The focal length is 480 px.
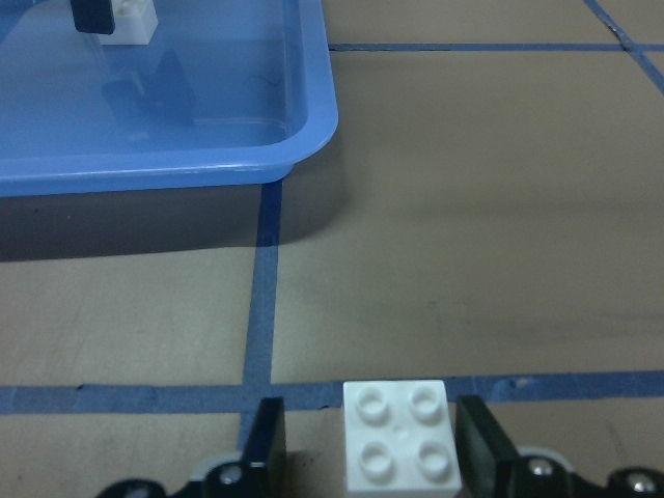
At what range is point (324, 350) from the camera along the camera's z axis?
7.09 inches

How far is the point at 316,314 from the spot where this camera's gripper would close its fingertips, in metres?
0.047

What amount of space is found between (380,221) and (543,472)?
13.4 centimetres

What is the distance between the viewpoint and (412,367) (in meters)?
0.175

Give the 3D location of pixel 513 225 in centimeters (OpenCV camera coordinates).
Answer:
(8.2, -1.1, 22.1)

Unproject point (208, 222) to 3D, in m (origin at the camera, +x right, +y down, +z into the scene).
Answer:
(-0.058, -0.012, 0.222)

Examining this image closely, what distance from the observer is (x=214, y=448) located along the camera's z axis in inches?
6.18

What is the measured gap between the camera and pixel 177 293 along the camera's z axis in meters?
0.197

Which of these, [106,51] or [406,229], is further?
[106,51]

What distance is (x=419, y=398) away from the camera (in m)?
0.148

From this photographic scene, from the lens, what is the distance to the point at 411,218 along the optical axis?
224 mm

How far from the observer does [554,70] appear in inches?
12.27

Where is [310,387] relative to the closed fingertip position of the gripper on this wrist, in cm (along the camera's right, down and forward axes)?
(-2.0, -0.9, 1.1)

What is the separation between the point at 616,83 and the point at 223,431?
0.999ft

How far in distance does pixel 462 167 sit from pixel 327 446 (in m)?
0.156

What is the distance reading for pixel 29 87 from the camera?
295mm

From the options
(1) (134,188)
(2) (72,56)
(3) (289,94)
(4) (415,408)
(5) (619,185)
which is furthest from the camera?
(2) (72,56)

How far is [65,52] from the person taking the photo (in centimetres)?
32.4

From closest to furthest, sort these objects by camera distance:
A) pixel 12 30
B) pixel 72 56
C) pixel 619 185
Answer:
pixel 619 185
pixel 72 56
pixel 12 30

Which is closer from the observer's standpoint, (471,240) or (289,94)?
(471,240)

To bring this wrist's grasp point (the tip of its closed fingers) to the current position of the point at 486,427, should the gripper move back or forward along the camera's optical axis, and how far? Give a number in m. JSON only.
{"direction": "back", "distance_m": 0.028}

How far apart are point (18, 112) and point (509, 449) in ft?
0.999

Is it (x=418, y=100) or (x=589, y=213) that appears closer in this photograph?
(x=589, y=213)

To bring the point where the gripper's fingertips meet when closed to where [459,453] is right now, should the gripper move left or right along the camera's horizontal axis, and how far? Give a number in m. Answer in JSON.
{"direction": "right", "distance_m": 0.028}

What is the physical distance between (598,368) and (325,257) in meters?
0.113

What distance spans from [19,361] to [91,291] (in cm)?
3.6

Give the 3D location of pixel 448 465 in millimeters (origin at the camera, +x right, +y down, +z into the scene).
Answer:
(32, 61, 135)
